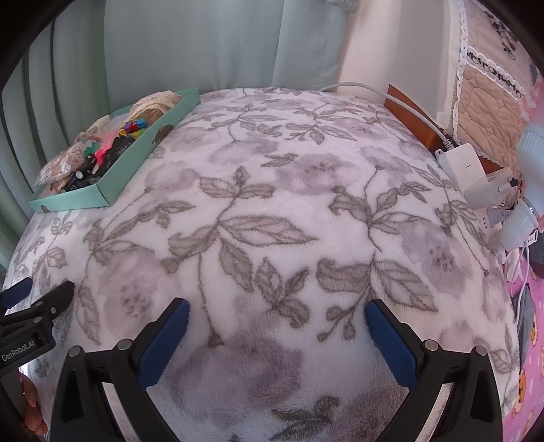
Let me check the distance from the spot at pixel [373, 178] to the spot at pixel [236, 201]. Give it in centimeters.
12 centimetres
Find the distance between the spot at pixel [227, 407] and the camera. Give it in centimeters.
8 centimetres
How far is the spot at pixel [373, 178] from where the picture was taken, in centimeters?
17 centimetres
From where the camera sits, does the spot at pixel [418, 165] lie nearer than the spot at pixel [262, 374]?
No
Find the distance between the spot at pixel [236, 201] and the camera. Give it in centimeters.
16 centimetres
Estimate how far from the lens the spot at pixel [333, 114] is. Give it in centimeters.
27 centimetres
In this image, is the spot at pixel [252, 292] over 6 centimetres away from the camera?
Yes
